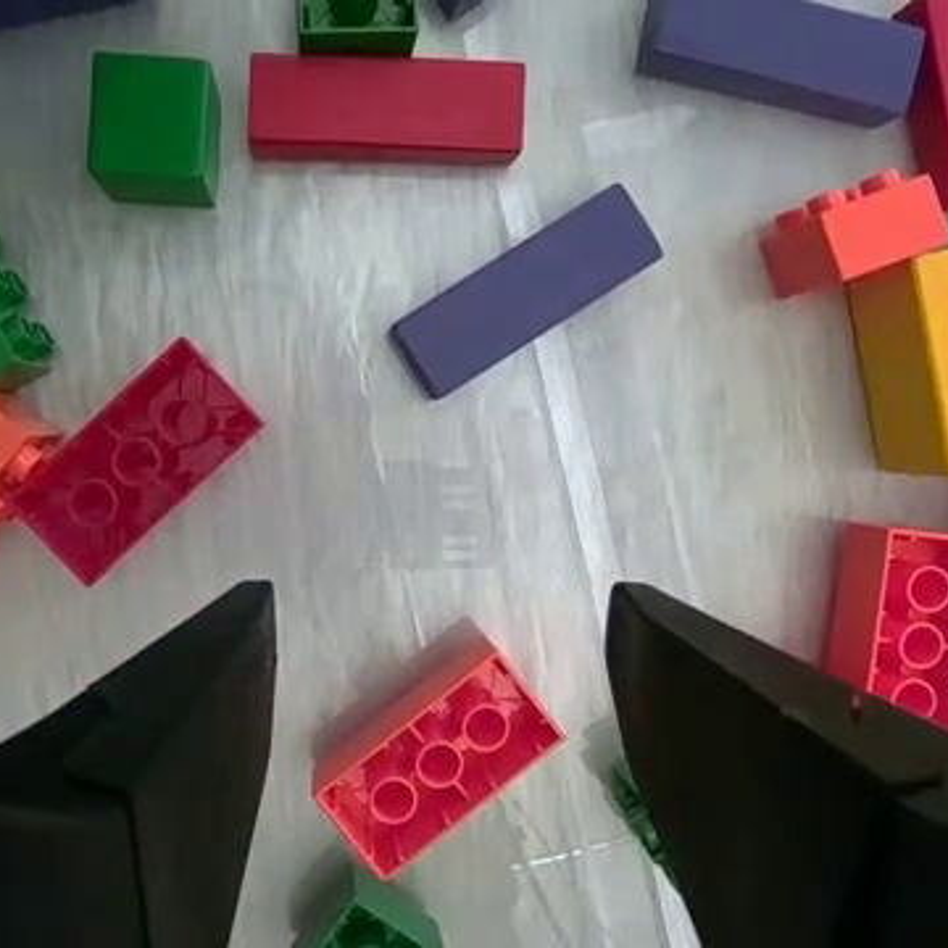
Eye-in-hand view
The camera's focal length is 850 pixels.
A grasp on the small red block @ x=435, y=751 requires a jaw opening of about 1.6 inches.
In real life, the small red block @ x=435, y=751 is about 2.5 inches long.
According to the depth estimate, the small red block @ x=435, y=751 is 9.2 inches from the camera.
